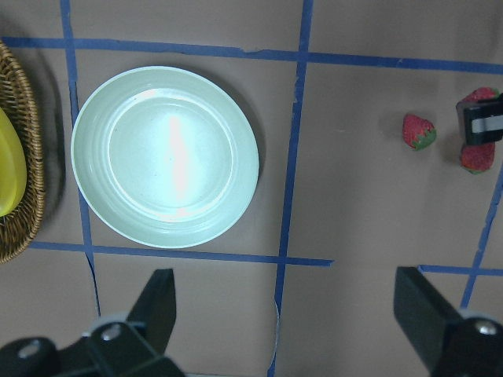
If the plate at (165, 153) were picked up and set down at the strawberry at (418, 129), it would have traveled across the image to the right.
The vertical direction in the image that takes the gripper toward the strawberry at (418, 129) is up.
